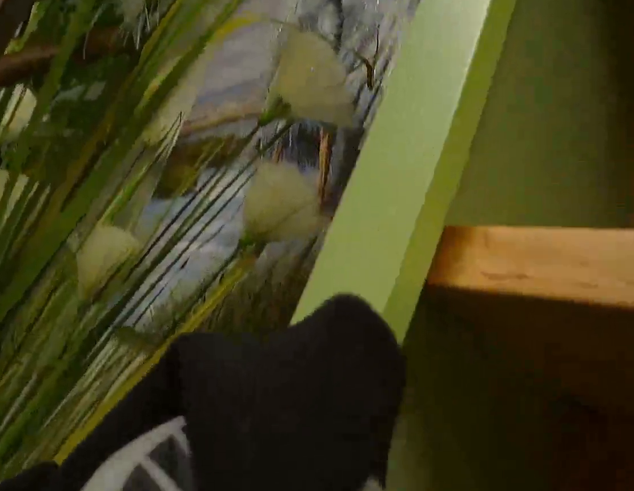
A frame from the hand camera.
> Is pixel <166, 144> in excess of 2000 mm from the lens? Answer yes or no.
no
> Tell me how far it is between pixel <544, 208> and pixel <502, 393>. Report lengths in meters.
0.118 m
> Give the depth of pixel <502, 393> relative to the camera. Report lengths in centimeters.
34.1 cm
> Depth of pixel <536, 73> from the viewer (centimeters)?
35.5 cm
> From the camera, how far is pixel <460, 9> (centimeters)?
28.3 cm
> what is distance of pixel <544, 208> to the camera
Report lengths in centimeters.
36.1 cm
